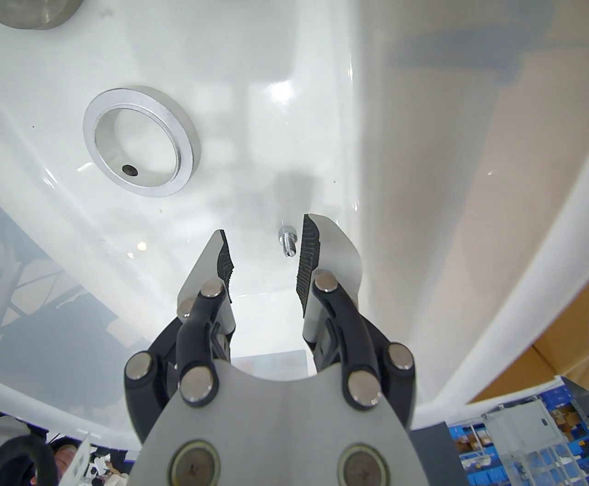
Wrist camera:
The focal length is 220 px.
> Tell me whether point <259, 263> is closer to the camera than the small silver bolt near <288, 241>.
No
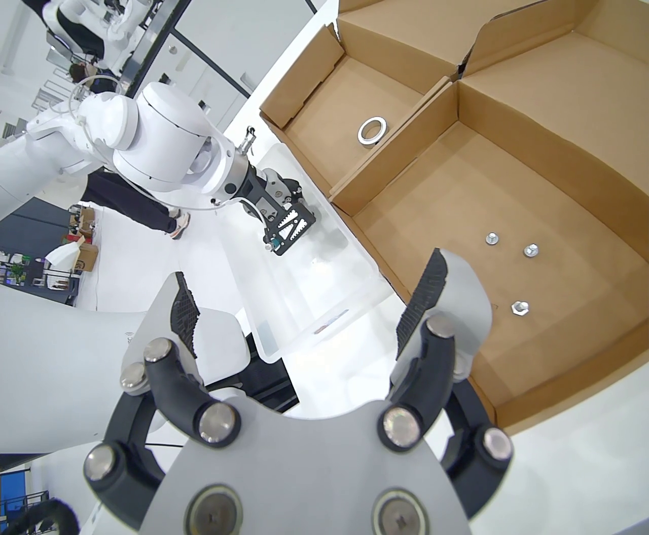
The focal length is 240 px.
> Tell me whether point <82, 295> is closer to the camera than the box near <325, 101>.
No
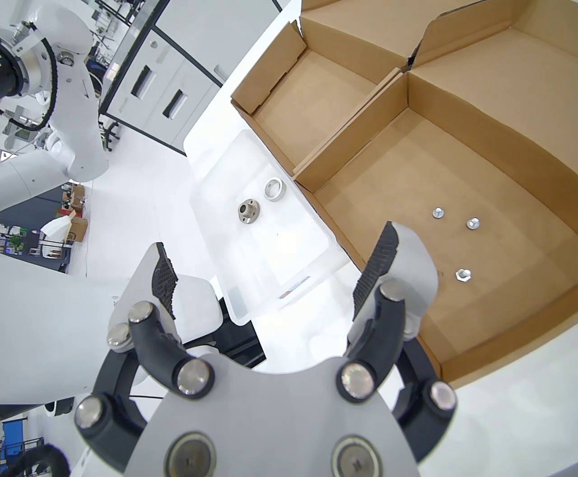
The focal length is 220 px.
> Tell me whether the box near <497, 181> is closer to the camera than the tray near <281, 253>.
Yes
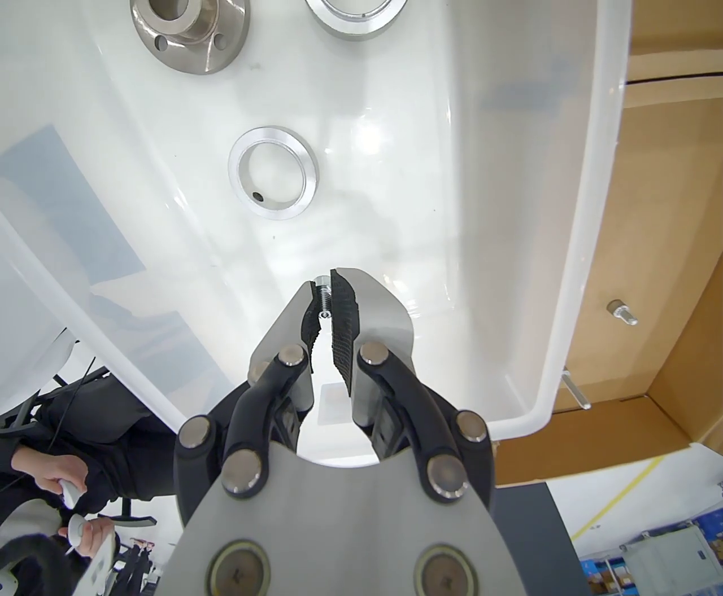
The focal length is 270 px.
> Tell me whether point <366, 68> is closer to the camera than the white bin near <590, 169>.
No
